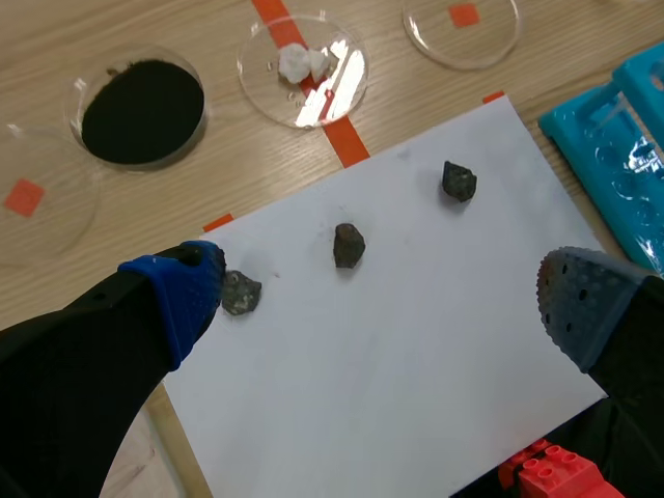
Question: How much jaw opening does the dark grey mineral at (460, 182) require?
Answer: 2.4 cm

